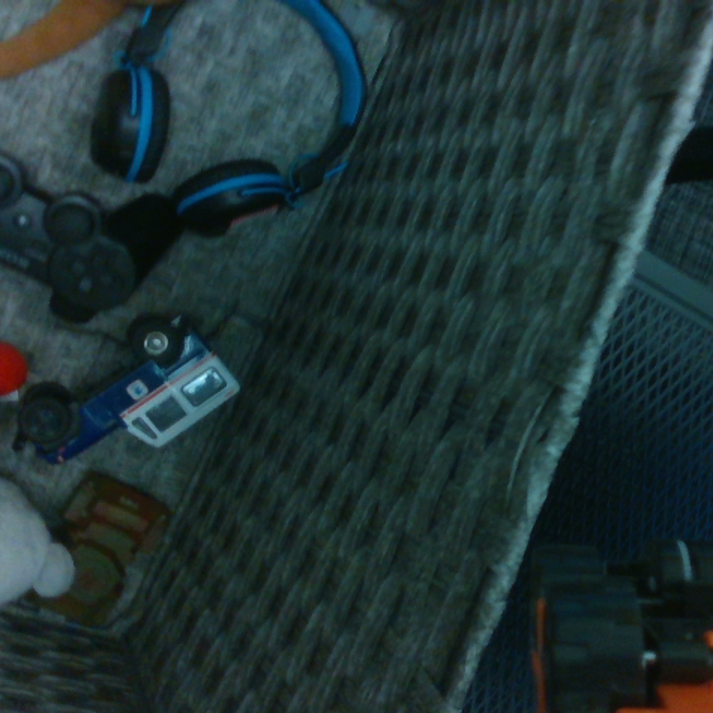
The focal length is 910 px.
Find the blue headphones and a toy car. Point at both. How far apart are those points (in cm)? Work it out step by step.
Blue headphones: pixel (231, 191), depth ≈ 54.0 cm
Toy car: pixel (182, 383), depth ≈ 53.5 cm
Difference across the image ≈ 11.7 cm
Depth difference = 54.0 - 53.5 = 0.5 cm
Total distance = √(difference across the image² + depth difference²) = √(11.7² + 0.5²) = 11.7 cm
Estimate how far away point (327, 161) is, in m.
0.587
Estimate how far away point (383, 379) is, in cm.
43.0
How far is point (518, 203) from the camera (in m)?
0.383
